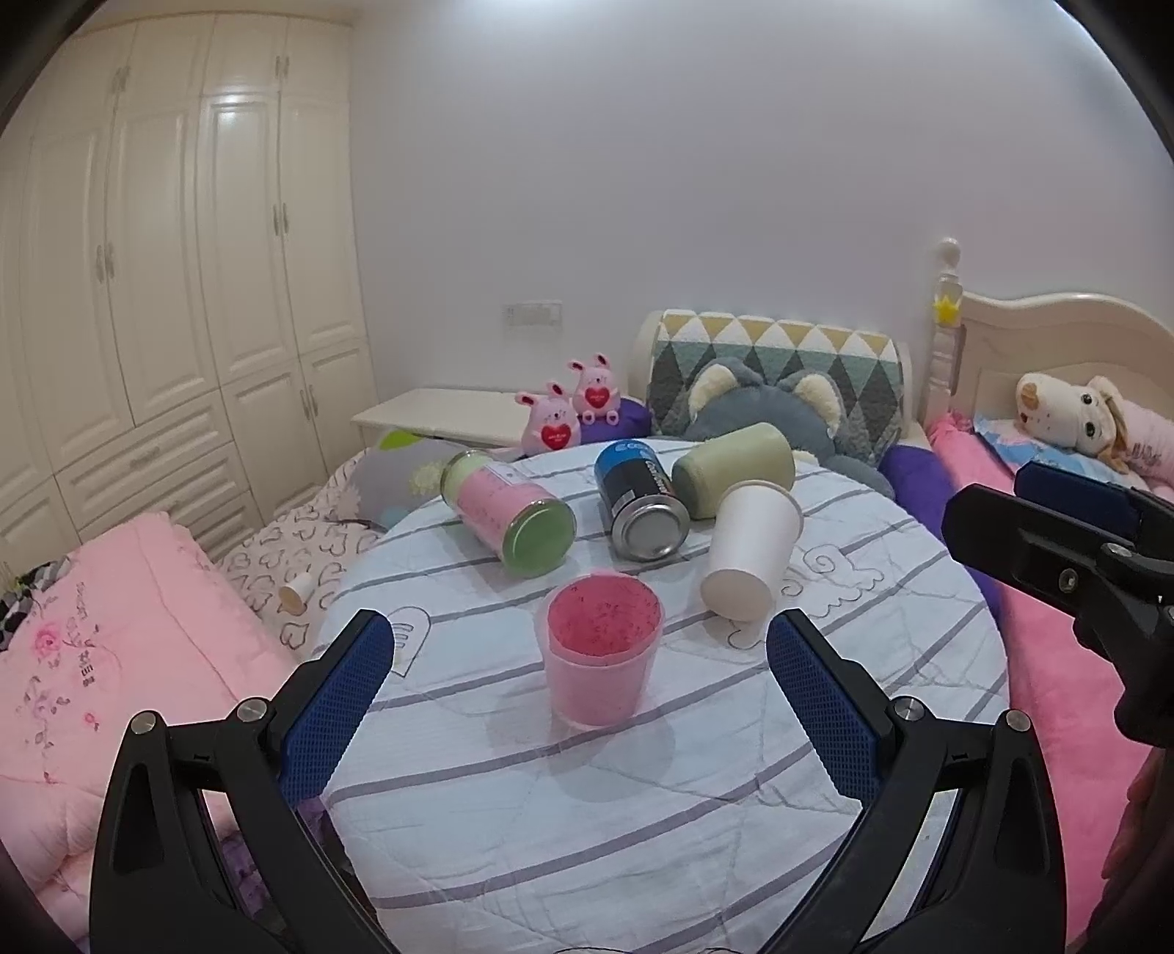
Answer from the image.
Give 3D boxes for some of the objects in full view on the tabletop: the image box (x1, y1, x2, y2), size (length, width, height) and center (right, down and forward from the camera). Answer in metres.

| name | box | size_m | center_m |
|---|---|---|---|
| pink plastic cup | [536, 571, 664, 729] | [0.064, 0.064, 0.064] | [0.009, 0.100, 0.243] |

